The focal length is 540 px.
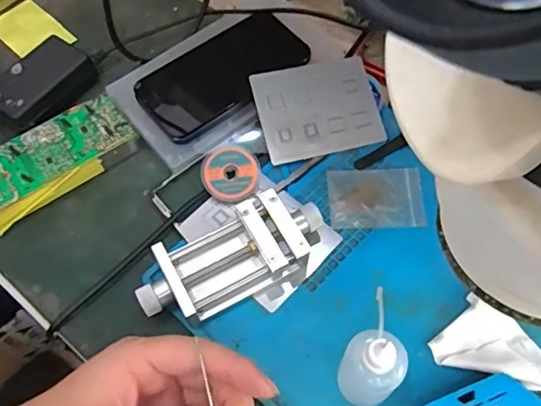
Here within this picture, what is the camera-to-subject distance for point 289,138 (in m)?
0.44

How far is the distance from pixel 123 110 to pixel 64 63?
0.221 feet

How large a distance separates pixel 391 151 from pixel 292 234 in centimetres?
12.2

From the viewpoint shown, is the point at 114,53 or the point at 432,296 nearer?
the point at 432,296

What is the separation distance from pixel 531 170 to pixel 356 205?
270 mm

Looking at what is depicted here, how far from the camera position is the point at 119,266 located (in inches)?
15.72

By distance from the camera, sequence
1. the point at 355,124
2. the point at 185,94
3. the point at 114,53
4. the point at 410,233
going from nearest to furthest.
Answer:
the point at 410,233, the point at 355,124, the point at 114,53, the point at 185,94

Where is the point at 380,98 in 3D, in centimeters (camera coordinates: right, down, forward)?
(9.4, -9.0, 46.3)

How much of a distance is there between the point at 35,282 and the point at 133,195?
0.320ft

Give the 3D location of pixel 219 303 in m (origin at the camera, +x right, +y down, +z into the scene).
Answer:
(-0.036, 0.070, 0.377)

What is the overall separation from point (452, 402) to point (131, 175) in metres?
0.29

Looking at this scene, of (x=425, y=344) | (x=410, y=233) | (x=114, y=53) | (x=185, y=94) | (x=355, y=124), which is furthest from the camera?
(x=185, y=94)

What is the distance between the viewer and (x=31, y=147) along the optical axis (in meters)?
0.43

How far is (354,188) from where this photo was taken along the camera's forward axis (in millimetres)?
431

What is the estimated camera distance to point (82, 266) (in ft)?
1.34

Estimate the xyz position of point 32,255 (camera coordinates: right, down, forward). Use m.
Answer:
(-0.182, 0.040, 0.414)

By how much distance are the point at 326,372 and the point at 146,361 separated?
0.14 m

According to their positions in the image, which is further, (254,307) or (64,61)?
(64,61)

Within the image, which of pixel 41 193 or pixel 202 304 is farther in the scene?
pixel 41 193

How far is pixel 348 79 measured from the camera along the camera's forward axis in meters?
0.46

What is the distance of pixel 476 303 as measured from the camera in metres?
0.38

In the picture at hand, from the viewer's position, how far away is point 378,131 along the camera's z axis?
450 millimetres

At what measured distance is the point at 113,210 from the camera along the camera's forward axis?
431 mm
